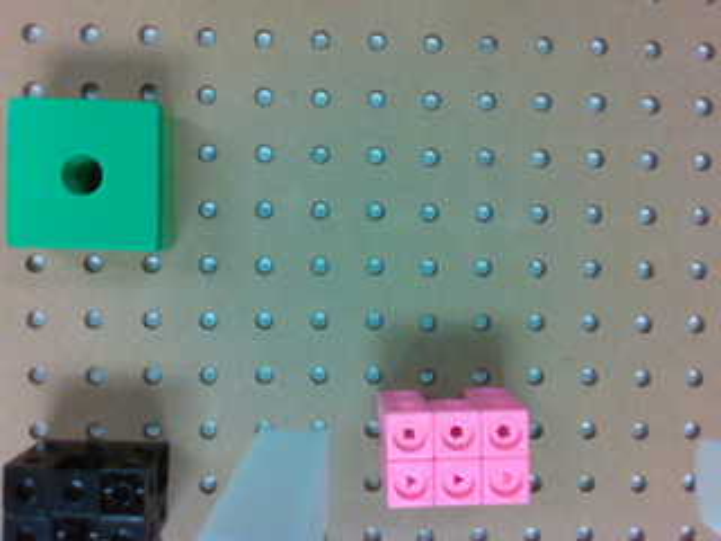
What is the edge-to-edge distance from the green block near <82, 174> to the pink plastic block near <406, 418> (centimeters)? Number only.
11.2

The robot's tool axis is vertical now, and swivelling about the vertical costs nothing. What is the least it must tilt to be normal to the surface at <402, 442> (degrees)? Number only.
13

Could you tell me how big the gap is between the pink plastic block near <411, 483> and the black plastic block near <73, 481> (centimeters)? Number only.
11.2

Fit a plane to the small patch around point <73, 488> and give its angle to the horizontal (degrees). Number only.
3

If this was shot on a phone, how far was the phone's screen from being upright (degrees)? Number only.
86

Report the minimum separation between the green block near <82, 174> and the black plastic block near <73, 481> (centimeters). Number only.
8.5

